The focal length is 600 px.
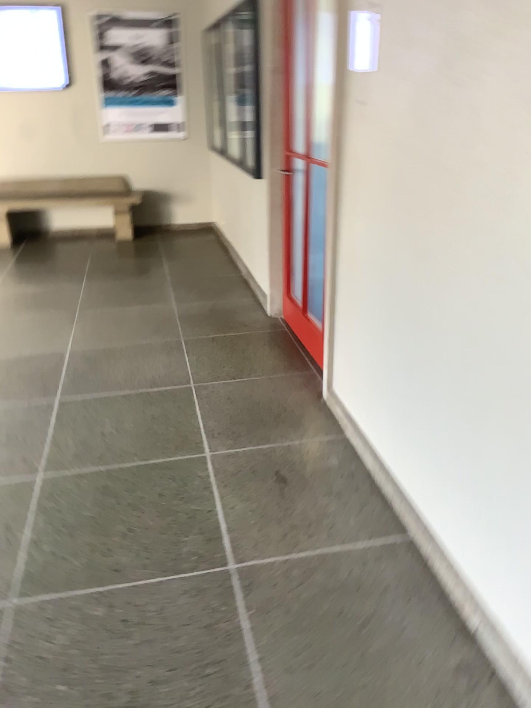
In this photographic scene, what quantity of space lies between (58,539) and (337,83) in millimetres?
2062

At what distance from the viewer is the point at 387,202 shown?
213cm

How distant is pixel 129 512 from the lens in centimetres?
223

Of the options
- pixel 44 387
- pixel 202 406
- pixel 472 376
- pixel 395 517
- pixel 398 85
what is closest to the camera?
pixel 472 376

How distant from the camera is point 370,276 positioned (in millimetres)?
2330

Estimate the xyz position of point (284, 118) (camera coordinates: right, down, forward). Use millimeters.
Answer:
(107, -1372, 3512)

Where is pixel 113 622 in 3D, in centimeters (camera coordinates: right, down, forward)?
(-45, 80, 176)

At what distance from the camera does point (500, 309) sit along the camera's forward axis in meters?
1.49

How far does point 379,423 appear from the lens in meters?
2.39

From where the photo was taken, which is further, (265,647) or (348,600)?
(348,600)

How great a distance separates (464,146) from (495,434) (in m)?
0.77

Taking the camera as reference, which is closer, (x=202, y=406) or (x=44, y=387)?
(x=202, y=406)

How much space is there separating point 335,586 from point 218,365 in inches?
68.4

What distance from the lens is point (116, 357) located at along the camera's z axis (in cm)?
352

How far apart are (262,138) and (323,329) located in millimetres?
1617

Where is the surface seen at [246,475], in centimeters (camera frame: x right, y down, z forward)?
(-8, 51, 244)

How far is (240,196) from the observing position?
488 cm

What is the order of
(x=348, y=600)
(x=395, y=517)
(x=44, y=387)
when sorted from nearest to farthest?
(x=348, y=600) < (x=395, y=517) < (x=44, y=387)

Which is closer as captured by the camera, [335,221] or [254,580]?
[254,580]

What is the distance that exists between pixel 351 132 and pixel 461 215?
3.19 feet

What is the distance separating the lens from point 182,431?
2.75 metres

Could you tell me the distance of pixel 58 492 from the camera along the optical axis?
91.7 inches

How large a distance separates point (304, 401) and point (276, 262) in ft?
4.10
